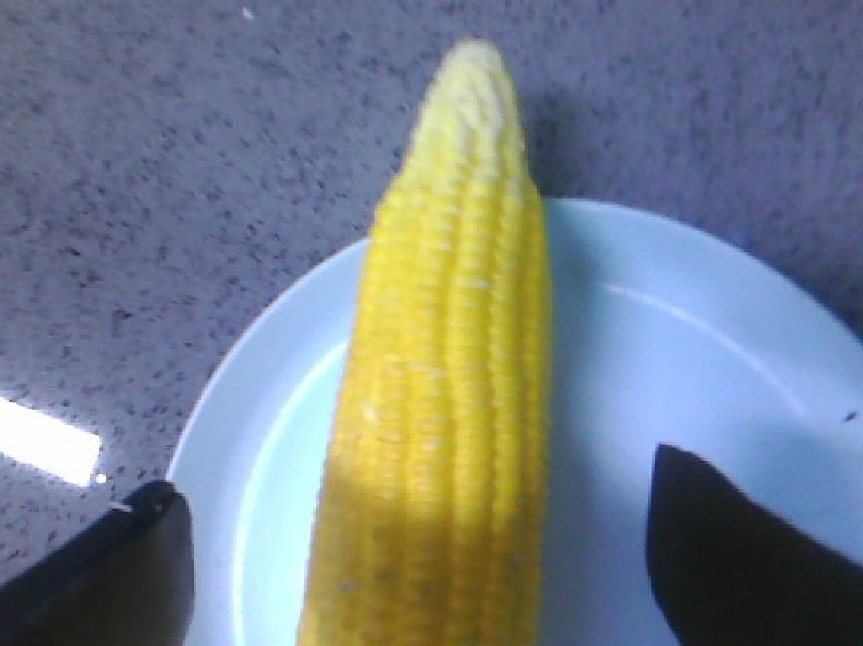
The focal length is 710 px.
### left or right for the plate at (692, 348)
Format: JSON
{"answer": "right"}

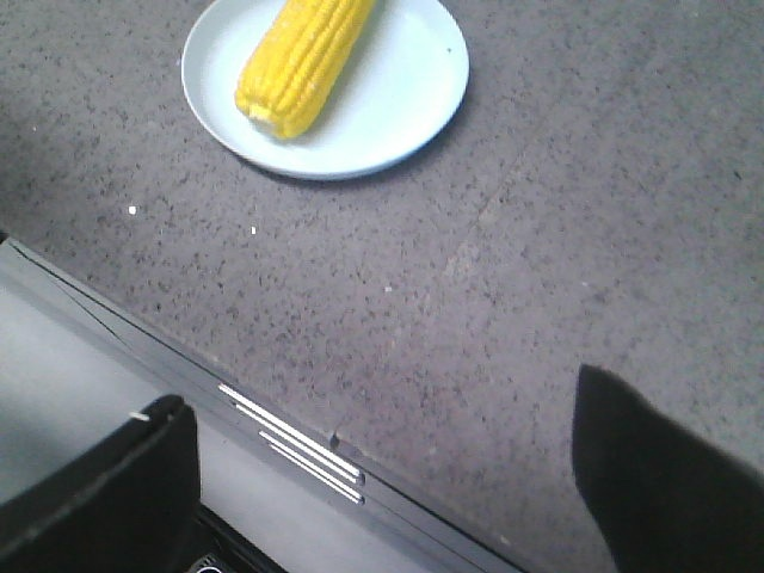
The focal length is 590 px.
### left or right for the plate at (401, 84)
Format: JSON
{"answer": "right"}

